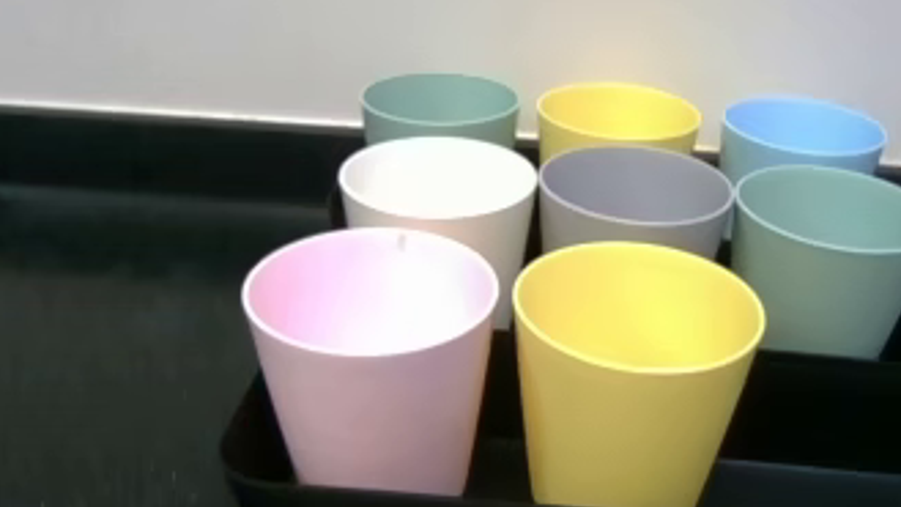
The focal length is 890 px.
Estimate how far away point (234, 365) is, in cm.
39.0
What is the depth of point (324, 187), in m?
0.510
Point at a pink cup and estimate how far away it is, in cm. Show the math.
Position in the image: (371, 297)
Edge pixels: (355, 485), (374, 228)
Size in pixels = sqrt((374 - 355)**2 + (485 - 228)**2) = 258 px
Real size ~ 8.3 cm
Distance = focal length * real size / size in pixels = 890 * 8.3 / 258 = 28.6 cm
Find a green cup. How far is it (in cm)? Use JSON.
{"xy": [853, 209], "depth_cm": 36.4}
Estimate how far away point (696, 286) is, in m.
0.290
